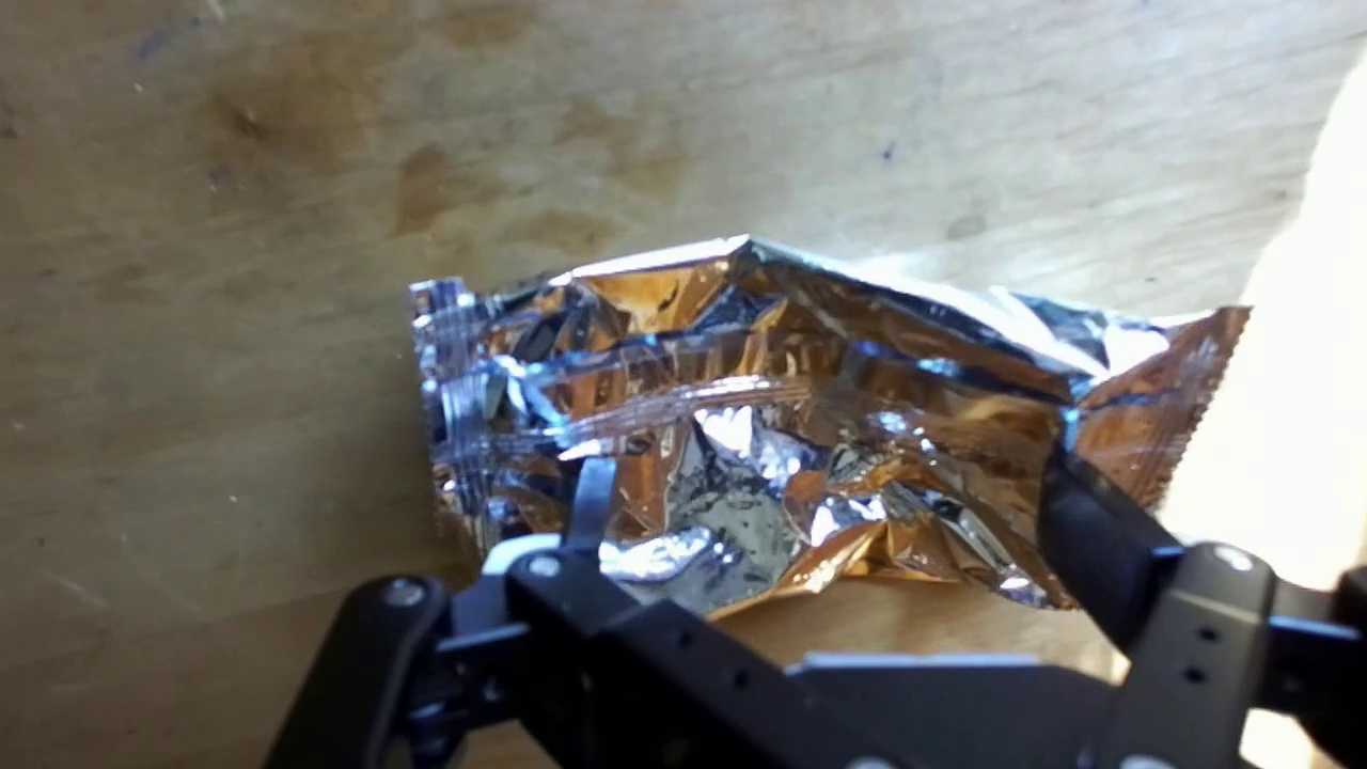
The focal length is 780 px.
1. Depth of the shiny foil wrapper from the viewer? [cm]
16.9
